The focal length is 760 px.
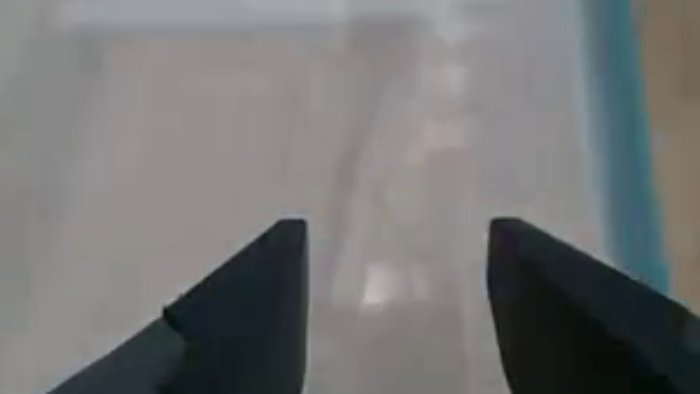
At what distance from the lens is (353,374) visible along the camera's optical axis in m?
0.20

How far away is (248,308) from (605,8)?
184mm

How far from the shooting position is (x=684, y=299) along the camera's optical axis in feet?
0.68

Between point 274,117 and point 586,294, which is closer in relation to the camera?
point 586,294

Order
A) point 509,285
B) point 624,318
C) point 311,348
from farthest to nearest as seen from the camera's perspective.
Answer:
point 311,348 > point 509,285 > point 624,318

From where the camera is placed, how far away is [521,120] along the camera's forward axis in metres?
0.22

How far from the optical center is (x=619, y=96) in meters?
0.22

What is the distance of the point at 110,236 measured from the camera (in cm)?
20.5

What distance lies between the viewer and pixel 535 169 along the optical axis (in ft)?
0.70

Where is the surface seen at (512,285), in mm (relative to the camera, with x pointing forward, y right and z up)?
(98, 21, -11)

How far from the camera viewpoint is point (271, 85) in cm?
21.7

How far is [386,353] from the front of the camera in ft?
0.66

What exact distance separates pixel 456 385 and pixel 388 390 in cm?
1.7

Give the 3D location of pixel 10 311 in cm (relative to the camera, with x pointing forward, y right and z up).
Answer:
(20.0, -8.9, -3.0)

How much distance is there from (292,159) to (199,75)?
1.48 inches

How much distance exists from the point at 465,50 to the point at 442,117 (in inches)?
0.88
